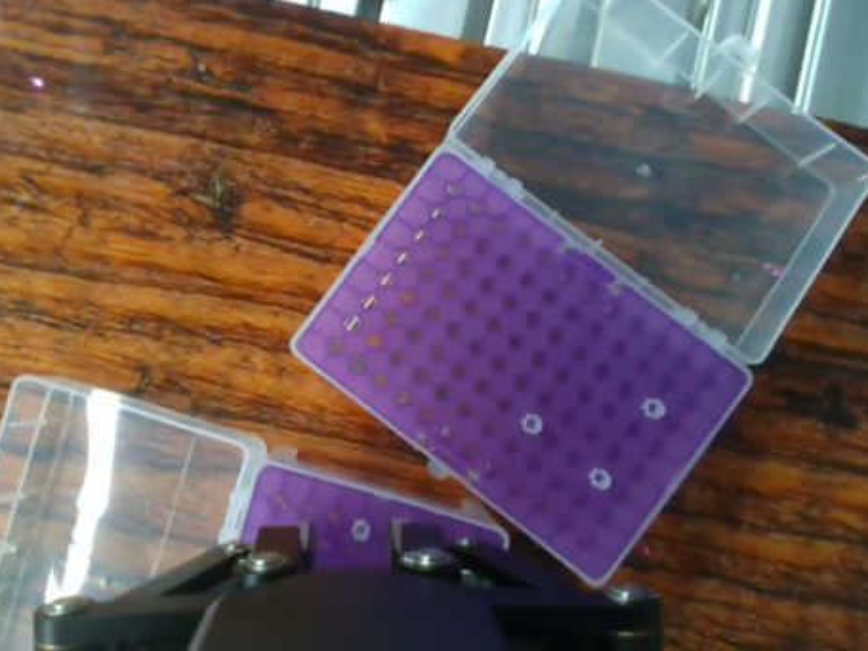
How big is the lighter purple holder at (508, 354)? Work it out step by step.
True span ~ 12.2 cm
Opposite edges: (366, 244), (678, 483)
Apparent span = sqrt((678 - 366)**2 + (483 - 244)**2) = 393 px
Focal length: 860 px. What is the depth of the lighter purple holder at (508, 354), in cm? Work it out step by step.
Distance from the camera = focal length * true span / apparent span = 860 * 12.2 / 393 = 26.7 cm
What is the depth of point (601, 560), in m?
0.27
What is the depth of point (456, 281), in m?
0.27
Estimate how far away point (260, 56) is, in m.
0.32
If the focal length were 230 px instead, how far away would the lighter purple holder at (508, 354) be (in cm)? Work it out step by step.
Distance from the camera = focal length * true span / apparent span = 230 * 12.2 / 393 = 7.1 cm
